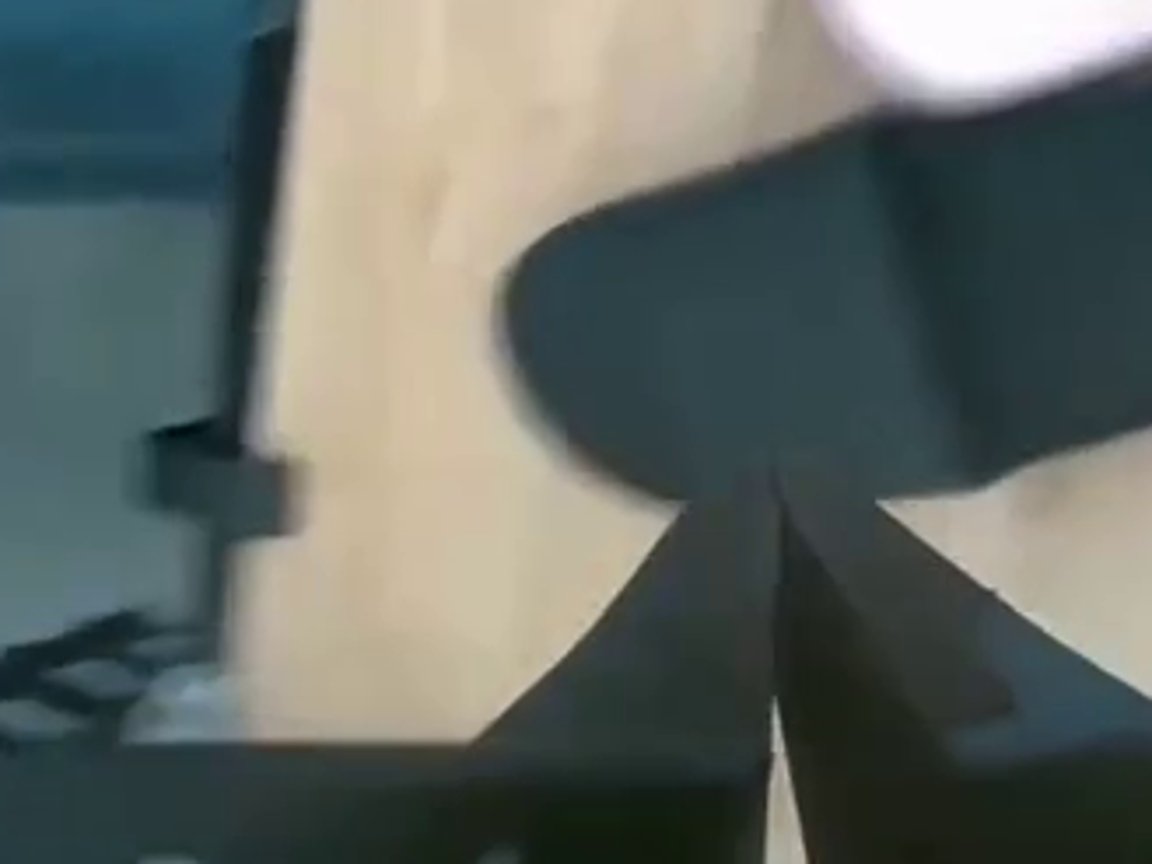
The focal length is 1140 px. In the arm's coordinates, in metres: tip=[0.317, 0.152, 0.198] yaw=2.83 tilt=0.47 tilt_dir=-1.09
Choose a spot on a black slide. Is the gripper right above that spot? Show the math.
Black slide: at (1013, 327)
Spot straight below the gripper: (965, 343)
Error right in the picture ≈ 0.012 m
Error up in the picture ≈ 0.005 m
Picture right, in the arm's axes = (cos(yaw), sin(yaw)) = (cos(2.83), sin(2.83)) = (-0.952, 0.307)
Picture up, in the arm's axes = (-sin(yaw), cos(yaw)) = (-0.307, -0.952)
Move = error right × picture right + error up × picture up = 0.012 × (-0.952, 0.307) + 0.005 × (-0.307, -0.952) = (-0.013, -0.001) m
New position = tip + move = (0.317, 0.152) + (-0.013, -0.001) = (0.304, 0.151) m
Length of the move = √((-0.013)² + (-0.001)²) = 0.013 m
Lined up (within 0.02 m)? 0.013 < 0.02, so yes
